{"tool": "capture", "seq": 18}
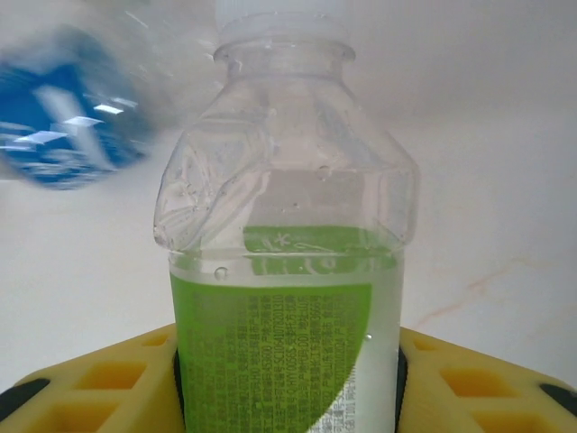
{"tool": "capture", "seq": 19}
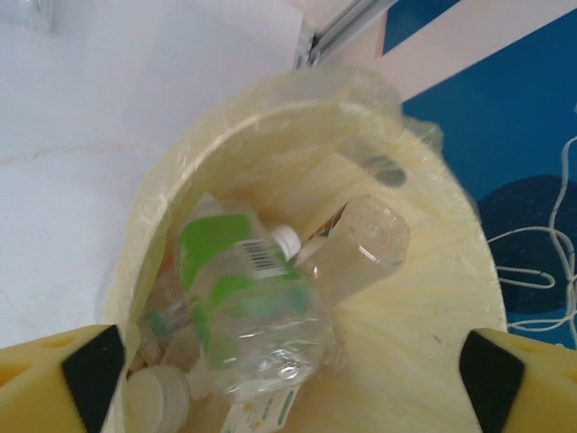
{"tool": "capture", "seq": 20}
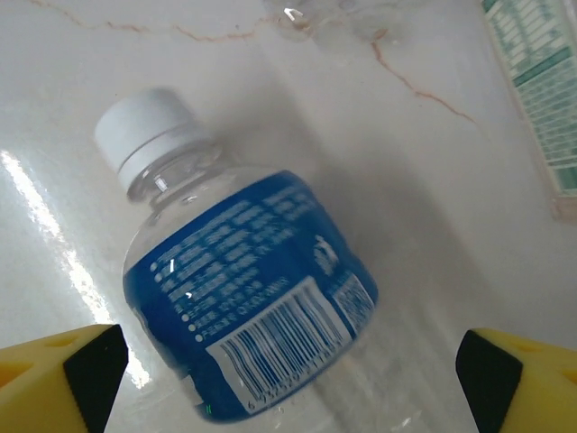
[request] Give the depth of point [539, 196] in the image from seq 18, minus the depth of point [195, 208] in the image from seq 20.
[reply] 12.2 centimetres
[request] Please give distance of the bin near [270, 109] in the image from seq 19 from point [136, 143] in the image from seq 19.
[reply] around 31.1 centimetres
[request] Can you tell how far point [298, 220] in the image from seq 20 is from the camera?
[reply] around 8.4 centimetres
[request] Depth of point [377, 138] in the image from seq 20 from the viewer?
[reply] around 13.7 centimetres
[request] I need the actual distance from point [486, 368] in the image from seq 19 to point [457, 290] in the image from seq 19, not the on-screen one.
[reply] around 20.7 centimetres
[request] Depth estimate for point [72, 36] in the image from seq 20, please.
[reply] around 14.4 centimetres
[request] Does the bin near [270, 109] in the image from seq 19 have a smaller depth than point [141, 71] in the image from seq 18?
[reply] yes
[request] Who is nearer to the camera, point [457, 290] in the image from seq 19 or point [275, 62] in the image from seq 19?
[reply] point [457, 290] in the image from seq 19
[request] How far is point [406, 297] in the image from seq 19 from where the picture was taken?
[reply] around 30.2 centimetres
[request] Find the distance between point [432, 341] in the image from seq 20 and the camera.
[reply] around 13.9 centimetres
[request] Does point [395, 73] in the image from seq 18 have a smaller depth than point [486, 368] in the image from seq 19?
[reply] no
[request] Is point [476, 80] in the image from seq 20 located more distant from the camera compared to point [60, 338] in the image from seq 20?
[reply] yes
